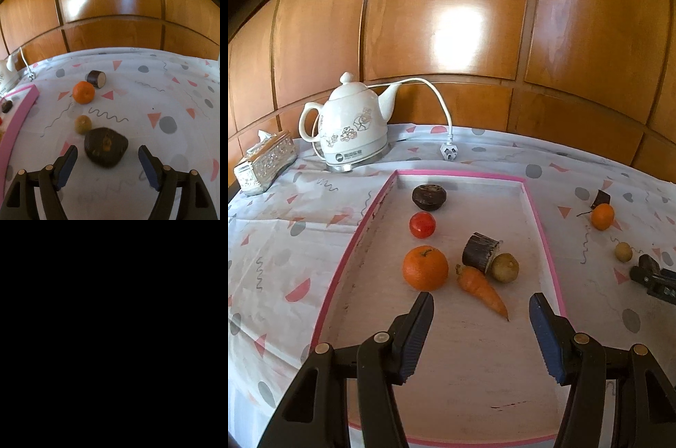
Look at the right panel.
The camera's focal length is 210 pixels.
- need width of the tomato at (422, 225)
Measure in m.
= 0.03
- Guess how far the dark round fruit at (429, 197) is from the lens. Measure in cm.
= 25
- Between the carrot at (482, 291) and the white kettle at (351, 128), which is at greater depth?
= white kettle
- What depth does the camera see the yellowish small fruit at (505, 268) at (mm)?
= 183
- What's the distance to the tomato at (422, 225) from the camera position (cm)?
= 21
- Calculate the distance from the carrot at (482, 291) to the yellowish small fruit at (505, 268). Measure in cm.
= 3
